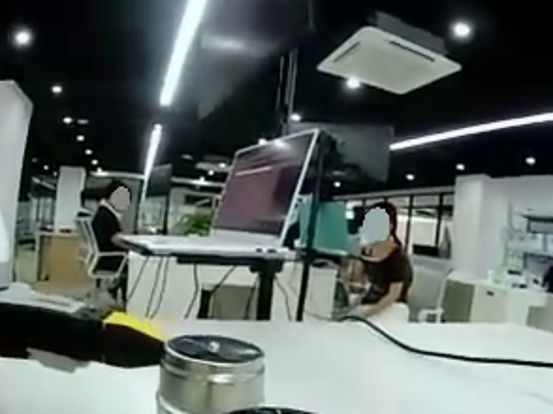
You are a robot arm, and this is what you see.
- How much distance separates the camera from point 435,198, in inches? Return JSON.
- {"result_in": 223.9}
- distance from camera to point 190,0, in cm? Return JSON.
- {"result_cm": 255.5}
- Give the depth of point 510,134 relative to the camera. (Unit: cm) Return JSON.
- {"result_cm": 448.2}
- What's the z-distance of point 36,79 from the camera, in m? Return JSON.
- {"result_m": 4.261}
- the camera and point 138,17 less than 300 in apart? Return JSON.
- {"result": true}
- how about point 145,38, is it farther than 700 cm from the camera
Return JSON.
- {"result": false}
